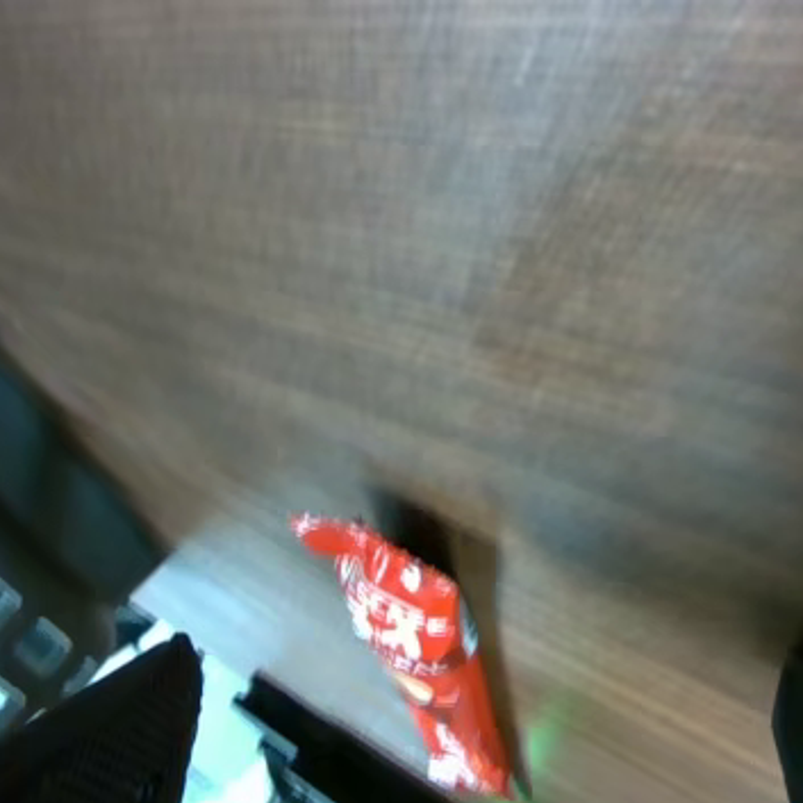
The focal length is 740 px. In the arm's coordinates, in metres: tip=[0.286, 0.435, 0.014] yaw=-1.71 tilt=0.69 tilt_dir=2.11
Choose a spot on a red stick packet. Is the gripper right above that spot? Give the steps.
Red stick packet: pixel (412, 617)
Where the gripper would land: (576, 545)
Gap right in the picture ≈ -0.023 m
Gap up in the picture ≈ -0.029 m
Picture right, in the arm's axes = (cos(yaw), sin(yaw)) = (cos(-1.71), sin(-1.71)) = (-0.139, -0.990)
Picture up, in the arm's axes = (-sin(yaw), cos(yaw)) = (0.990, -0.139)
Move = gap right × picture right + gap up × picture up = -0.023 × (-0.139, -0.990) + (-0.029) × (0.990, -0.139) = (-0.026, 0.027) m
Goal = tip + move = (0.286, 0.435) + (-0.026, 0.027) = (0.260, 0.462) m
Distance to move = √((-0.026)² + 0.027²) = 0.037 m
Lined up (within 0.02 m)? 0.037 ≥ 0.02, so no
